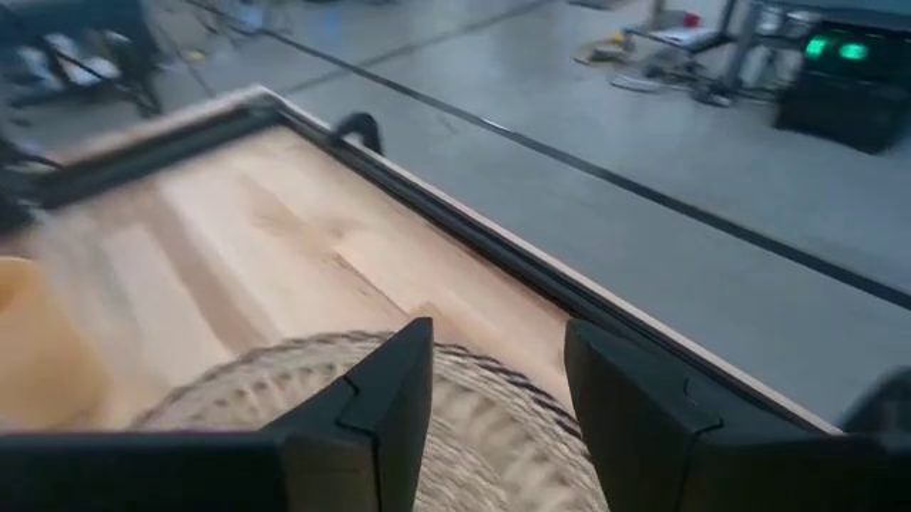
Horizontally, the yellow cup at pixel (51, 370) is offset from the gripper to the left.
The depth of the yellow cup at pixel (51, 370) is 318 millimetres.
Seen from the wrist camera, the yellow cup at pixel (51, 370) sits off the gripper axis vertically, at 128 millimetres down.
